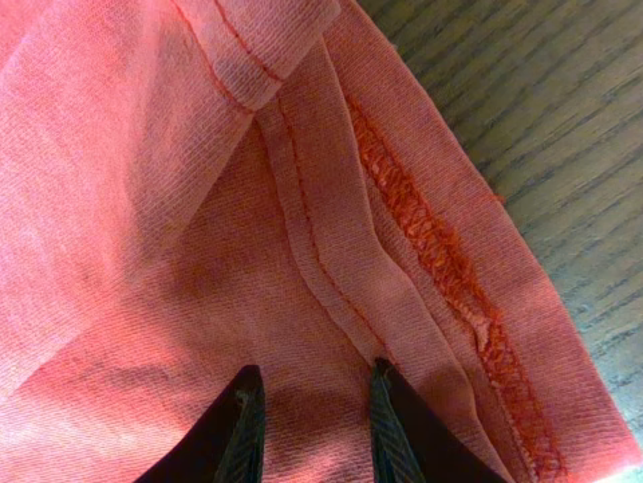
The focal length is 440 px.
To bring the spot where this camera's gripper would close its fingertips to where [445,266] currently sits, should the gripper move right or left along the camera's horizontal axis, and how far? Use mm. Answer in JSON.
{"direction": "right", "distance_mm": 27}

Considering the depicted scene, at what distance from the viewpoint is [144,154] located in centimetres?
9.1

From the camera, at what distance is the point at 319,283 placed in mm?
94

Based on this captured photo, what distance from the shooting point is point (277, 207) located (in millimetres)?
93

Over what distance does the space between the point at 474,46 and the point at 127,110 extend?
71 mm

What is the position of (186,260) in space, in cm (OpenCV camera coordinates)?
(-3.0, 0.4, 9.7)

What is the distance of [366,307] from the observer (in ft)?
0.31

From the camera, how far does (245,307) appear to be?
9.7 centimetres

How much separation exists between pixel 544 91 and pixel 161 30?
0.244 feet

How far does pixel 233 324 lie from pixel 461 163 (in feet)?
0.20

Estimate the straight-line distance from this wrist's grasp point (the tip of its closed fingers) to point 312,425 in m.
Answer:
0.009

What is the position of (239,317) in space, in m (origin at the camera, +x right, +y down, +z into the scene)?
(-0.019, 0.017, 0.098)

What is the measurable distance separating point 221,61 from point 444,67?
0.137 ft

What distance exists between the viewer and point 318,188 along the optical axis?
9.0 cm

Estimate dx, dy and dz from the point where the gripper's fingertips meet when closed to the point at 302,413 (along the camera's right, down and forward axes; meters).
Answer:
(-0.003, 0.005, 0.005)

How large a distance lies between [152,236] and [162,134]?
0.87 inches

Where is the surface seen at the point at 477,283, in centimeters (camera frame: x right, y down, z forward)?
(3.2, 0.9, 8.9)

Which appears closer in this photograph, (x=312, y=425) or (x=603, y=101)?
(x=603, y=101)

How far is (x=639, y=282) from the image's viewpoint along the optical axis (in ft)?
0.28

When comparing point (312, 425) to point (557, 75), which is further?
point (312, 425)

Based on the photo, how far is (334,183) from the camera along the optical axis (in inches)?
3.50

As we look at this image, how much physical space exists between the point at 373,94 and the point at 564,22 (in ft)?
0.12

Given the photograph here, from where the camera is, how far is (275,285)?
3.77 inches

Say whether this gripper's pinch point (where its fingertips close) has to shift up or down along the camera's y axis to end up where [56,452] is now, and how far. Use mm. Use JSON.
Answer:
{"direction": "down", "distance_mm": 21}
